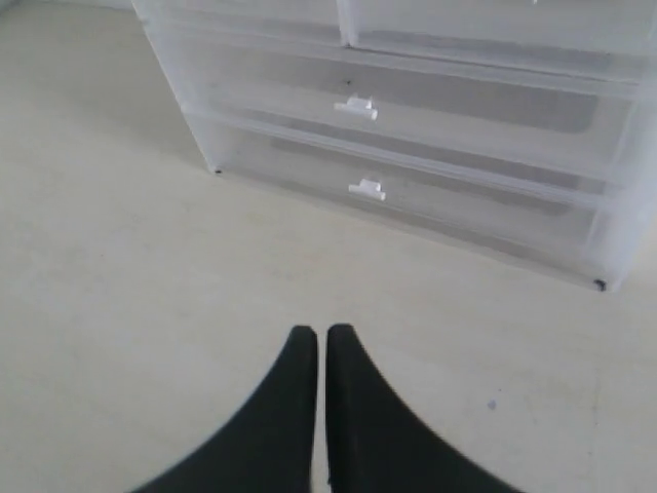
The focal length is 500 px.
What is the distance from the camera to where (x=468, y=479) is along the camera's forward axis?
61 millimetres

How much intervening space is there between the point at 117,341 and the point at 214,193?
0.159 meters

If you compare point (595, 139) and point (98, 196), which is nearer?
point (595, 139)

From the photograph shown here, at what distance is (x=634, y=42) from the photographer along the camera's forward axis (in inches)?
9.37

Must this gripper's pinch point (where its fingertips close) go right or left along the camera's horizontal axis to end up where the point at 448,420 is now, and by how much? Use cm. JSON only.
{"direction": "right", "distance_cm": 7.3}

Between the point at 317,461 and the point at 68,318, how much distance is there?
0.372m

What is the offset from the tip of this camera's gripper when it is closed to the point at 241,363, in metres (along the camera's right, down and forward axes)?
(-0.058, 0.064, 0.232)

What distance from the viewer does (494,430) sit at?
29.5 centimetres

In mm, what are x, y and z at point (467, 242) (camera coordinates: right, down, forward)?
(108, 14, 387)

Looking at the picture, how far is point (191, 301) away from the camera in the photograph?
0.397 m

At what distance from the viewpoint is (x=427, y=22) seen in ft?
0.913

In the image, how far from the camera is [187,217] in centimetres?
46.3

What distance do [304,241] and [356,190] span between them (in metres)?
0.061

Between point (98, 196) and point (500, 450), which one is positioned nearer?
point (500, 450)

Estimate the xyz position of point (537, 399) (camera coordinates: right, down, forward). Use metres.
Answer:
(0.125, 0.103, 0.303)

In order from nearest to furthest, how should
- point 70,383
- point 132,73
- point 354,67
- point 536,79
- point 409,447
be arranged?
point 409,447 < point 536,79 < point 354,67 < point 70,383 < point 132,73

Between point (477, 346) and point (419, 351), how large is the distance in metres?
0.038

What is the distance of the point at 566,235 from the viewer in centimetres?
35.1

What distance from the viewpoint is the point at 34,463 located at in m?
0.330

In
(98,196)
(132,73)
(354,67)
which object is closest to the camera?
(354,67)

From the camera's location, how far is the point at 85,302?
16.35 inches

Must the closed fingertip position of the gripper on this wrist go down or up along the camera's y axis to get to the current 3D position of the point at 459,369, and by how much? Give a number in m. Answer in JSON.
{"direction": "down", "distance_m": 0.060}

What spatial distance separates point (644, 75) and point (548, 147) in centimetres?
6.3

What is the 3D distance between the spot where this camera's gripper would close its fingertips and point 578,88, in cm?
22.0

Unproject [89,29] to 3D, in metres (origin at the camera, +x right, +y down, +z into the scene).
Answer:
(-0.371, -0.307, 0.801)

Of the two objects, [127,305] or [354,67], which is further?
[127,305]

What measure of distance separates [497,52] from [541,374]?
192 millimetres
